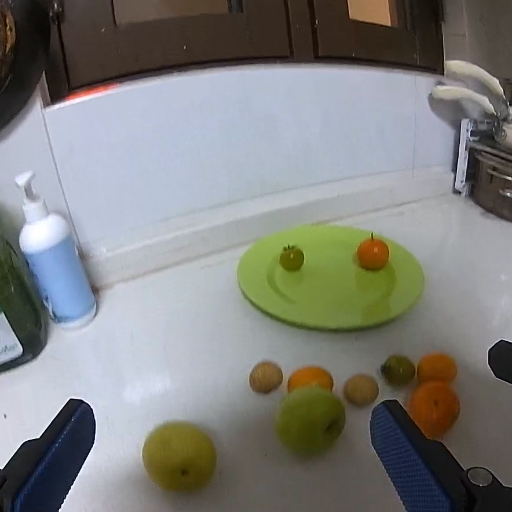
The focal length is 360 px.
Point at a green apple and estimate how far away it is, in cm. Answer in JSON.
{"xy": [311, 416], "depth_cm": 22.2}
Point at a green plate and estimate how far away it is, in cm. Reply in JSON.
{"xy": [331, 295], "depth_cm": 38.9}
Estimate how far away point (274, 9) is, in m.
0.408
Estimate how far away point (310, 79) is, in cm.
43.0
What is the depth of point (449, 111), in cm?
54.6
